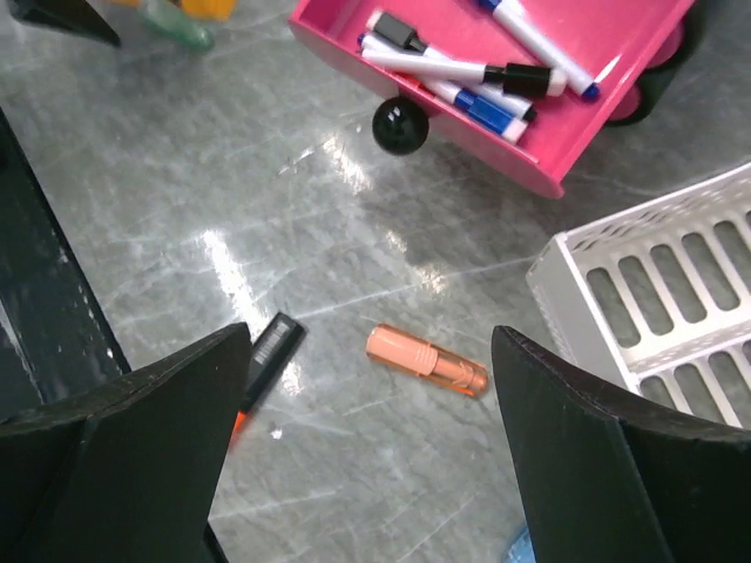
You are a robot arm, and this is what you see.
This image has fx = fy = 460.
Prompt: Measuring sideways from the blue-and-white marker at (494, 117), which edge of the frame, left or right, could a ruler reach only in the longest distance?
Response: left

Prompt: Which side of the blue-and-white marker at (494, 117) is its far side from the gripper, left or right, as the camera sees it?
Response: right

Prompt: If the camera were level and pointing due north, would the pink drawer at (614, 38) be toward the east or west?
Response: east

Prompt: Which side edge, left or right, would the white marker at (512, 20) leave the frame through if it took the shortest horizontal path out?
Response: right

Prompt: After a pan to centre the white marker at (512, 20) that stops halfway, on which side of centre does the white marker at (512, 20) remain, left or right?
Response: right

